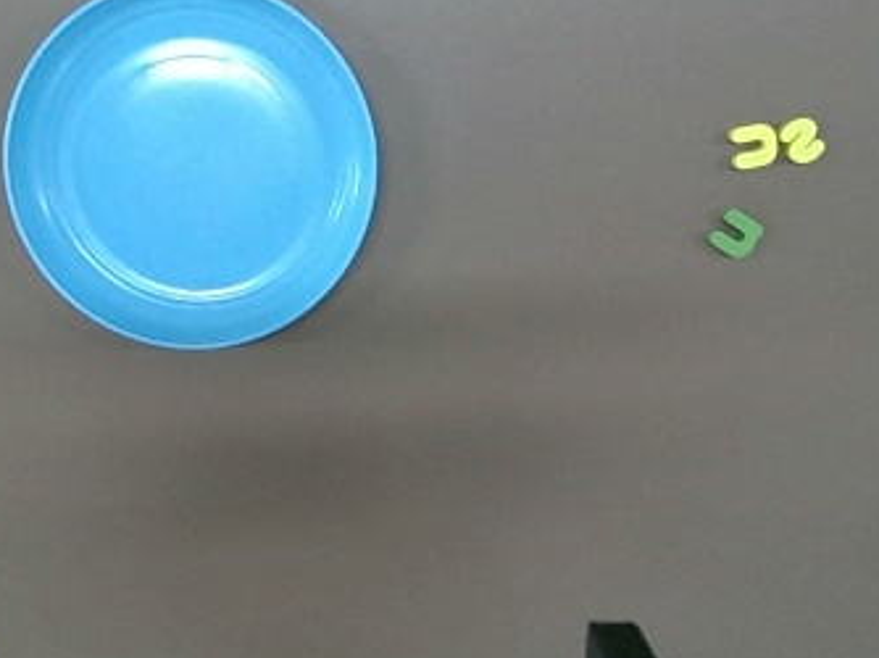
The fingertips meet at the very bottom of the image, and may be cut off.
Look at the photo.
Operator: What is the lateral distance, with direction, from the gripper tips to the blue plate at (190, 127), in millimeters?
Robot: 78 mm to the left
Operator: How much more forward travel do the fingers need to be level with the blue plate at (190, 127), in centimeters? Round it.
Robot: around 40 cm
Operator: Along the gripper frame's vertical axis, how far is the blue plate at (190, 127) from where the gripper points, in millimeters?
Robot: 99 mm up
